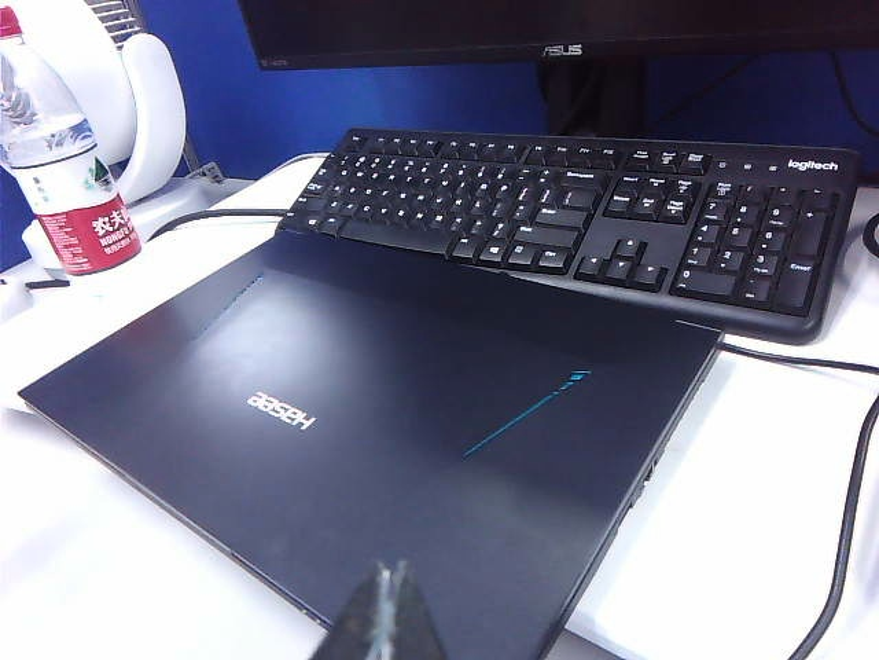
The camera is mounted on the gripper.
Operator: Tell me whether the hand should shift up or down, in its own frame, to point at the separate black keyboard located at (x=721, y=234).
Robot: Down
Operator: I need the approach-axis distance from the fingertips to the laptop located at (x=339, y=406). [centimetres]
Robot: Roughly 20.0 centimetres
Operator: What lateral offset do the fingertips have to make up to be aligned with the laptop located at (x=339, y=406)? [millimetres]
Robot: Left: 53 millimetres
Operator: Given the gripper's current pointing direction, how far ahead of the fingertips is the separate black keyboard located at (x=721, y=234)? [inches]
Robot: Roughly 12.5 inches
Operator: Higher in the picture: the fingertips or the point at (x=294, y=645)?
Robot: The fingertips
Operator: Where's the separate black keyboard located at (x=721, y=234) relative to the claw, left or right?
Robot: Right
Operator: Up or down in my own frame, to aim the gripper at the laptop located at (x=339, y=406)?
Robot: Down
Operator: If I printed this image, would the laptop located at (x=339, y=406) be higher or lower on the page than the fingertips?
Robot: Higher
